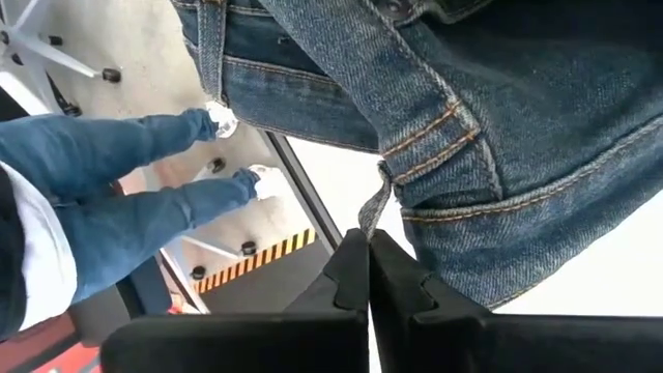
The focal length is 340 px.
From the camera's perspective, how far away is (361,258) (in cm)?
8.1

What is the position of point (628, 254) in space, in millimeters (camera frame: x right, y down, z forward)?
(187, 41, 212)

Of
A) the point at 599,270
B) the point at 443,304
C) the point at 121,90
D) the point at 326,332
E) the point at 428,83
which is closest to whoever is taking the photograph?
the point at 326,332

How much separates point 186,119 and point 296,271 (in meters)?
0.724

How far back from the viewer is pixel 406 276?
72 millimetres

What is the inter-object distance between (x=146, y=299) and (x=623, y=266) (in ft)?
3.758

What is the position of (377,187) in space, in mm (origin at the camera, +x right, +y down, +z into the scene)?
(34, -3, 265)

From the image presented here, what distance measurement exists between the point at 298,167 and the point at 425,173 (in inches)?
7.62

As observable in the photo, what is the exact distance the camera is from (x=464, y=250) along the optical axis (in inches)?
4.14

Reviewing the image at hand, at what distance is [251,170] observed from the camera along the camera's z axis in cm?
122.4

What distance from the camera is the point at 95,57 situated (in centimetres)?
149.2

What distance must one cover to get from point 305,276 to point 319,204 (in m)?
1.151

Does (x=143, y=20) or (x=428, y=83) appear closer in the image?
(x=428, y=83)

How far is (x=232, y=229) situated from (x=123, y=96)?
0.785 m

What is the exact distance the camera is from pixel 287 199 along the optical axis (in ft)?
4.199

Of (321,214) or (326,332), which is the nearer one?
(326,332)

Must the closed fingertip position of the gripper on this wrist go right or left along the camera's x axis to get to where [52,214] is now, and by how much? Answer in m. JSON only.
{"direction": "left", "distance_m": 0.458}

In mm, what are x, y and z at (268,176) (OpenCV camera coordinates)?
(-241, -50, 1218)

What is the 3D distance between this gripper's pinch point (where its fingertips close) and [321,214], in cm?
18.7

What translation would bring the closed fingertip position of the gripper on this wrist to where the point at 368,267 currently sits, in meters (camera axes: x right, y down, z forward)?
(-0.003, -0.001, -0.033)

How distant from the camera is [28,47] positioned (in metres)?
1.458

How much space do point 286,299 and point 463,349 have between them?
5.009 ft

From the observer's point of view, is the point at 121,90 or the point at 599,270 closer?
the point at 599,270

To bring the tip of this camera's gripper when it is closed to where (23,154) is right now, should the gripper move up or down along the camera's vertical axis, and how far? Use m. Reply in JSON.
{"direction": "up", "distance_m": 0.083}

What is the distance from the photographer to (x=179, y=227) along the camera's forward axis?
0.882 meters

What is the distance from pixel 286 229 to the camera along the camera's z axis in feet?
4.374

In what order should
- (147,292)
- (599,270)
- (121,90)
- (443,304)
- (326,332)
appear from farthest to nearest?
(121,90), (147,292), (599,270), (443,304), (326,332)
